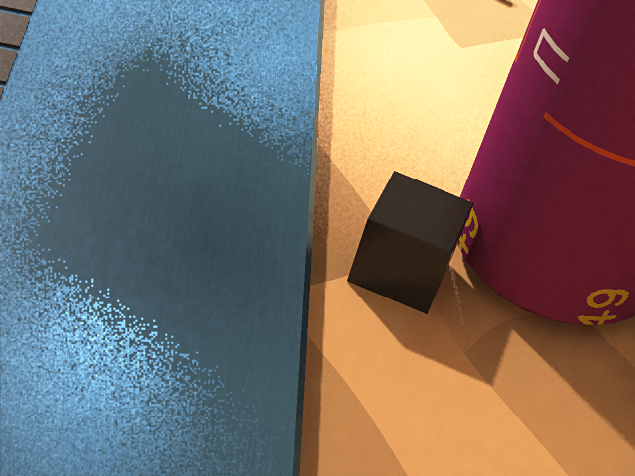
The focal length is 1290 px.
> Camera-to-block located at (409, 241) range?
13.7 inches.
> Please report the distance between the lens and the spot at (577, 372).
14.1 inches.
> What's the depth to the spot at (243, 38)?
16.6 inches.
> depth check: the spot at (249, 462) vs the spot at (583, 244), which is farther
The spot at (583, 244).
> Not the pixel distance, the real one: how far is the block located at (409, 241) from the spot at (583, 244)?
1.8 inches.
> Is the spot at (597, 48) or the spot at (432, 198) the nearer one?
The spot at (597, 48).
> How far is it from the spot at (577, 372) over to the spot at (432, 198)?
2.5 inches.
